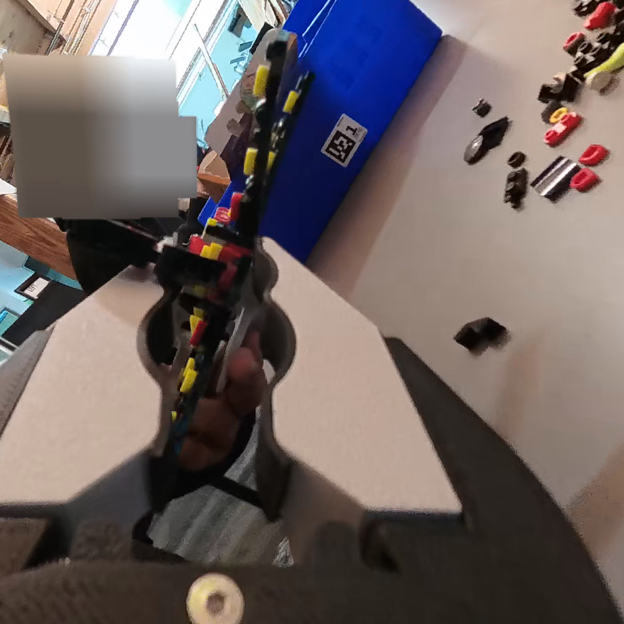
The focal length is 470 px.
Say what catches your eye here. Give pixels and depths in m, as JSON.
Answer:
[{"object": "blue bin", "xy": [355, 111], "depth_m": 0.439}, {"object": "pale grey counter", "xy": [566, 328], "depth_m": 0.180}]

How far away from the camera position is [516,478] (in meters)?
0.08

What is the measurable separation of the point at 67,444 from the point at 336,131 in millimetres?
421

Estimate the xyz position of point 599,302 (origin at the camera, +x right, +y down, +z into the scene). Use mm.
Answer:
(89, -4, 174)

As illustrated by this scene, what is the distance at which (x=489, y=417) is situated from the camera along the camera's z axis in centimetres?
18.8

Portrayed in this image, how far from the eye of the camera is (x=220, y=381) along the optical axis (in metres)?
0.23

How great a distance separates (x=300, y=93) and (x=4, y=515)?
0.17 m

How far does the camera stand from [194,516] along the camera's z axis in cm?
221.3

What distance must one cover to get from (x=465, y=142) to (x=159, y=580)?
309mm

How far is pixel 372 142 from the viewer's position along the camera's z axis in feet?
1.49

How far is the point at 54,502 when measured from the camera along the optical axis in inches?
2.34

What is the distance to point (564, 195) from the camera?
213 mm

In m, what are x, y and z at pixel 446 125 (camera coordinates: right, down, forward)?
(0.089, -0.132, 0.344)

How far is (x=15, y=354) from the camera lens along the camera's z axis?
79 mm
